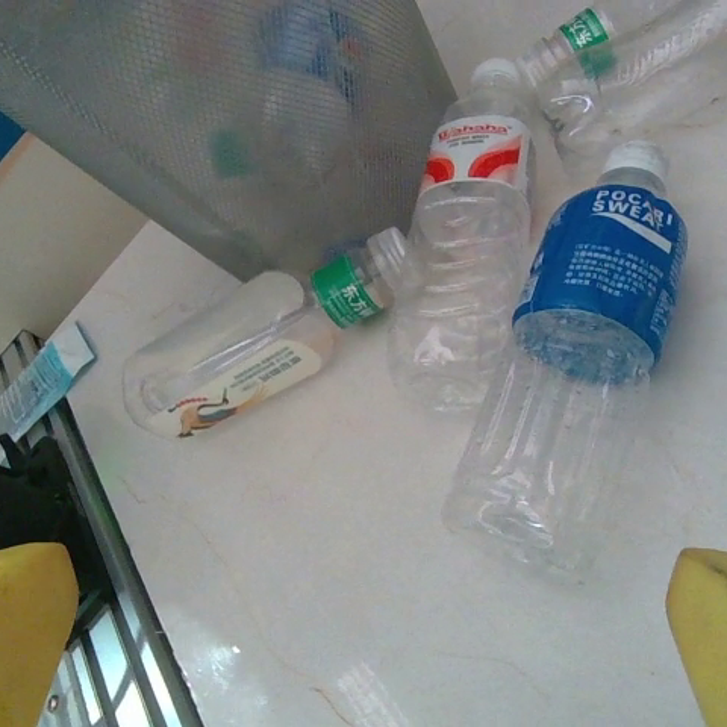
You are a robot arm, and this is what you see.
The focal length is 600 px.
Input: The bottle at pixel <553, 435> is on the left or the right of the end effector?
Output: Right.
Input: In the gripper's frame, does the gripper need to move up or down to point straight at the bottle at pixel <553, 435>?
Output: Down.
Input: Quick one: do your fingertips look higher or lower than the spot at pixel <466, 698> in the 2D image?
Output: Higher.
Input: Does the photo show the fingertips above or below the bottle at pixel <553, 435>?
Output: Below.
